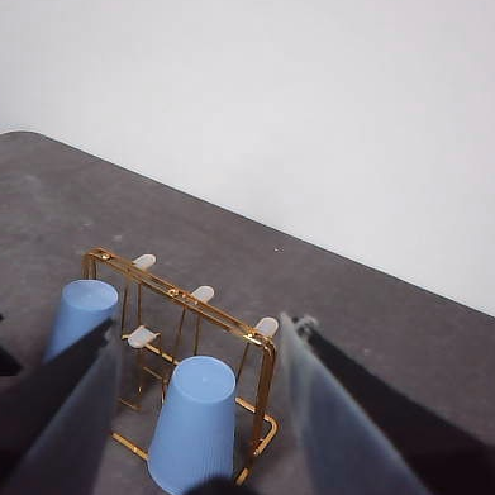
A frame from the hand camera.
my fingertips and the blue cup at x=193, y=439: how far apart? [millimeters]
387 millimeters

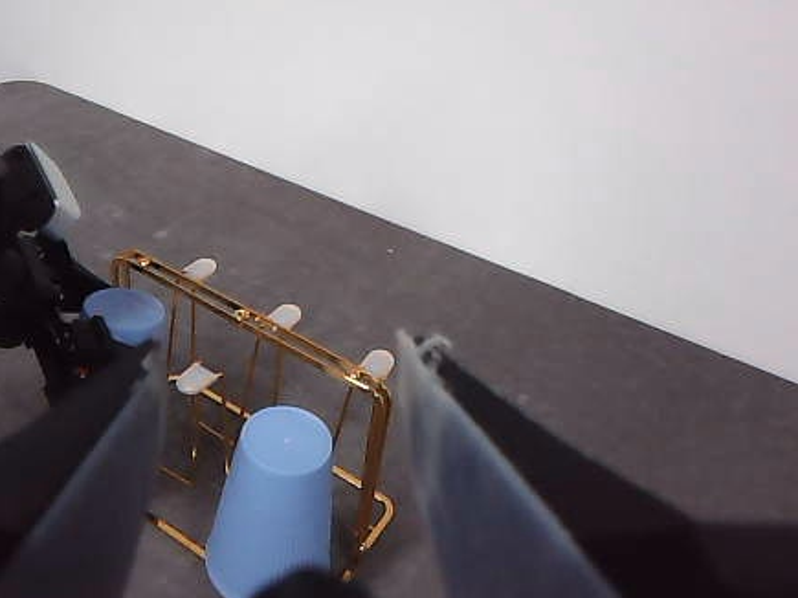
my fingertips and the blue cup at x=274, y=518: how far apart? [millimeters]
384 millimeters

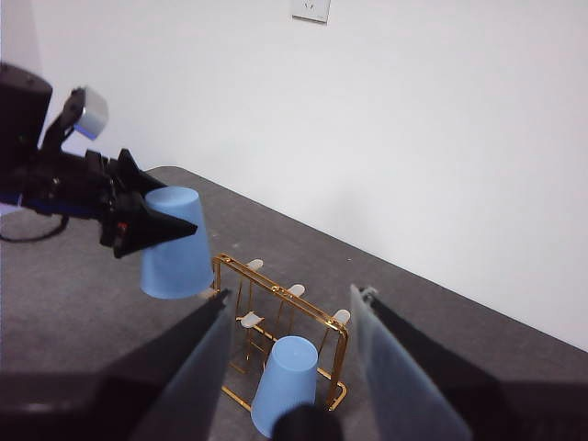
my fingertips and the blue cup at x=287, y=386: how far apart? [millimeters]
384 millimeters

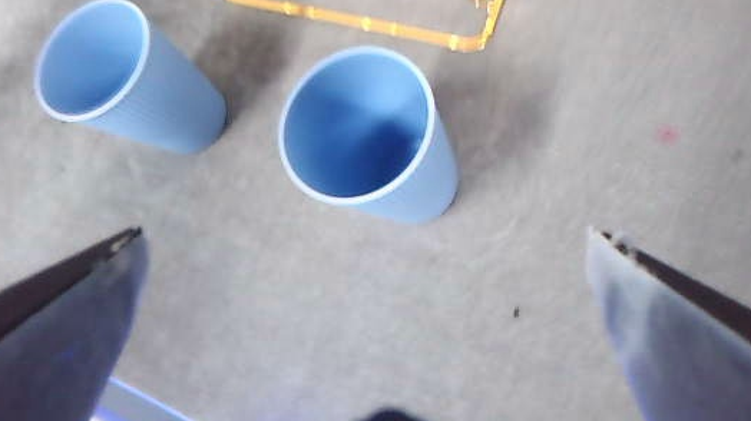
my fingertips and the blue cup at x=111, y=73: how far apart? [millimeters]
371 millimeters

